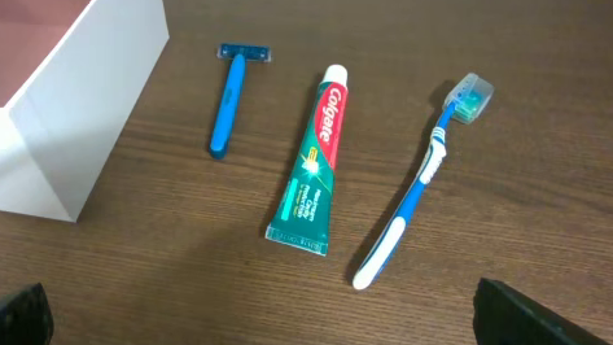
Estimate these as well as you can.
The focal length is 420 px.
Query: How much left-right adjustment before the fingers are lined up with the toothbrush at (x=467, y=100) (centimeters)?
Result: 15.0 cm right
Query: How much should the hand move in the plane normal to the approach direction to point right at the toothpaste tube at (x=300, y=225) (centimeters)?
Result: 2.6 cm right / 6.3 cm down
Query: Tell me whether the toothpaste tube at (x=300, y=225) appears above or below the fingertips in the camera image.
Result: Above
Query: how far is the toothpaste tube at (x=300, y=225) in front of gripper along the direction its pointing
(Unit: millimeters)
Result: 126 mm
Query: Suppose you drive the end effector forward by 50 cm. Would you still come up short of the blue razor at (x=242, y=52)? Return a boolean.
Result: False
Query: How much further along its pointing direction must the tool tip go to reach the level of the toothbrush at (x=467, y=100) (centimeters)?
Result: 21.2 cm
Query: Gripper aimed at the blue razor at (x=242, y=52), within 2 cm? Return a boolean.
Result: True
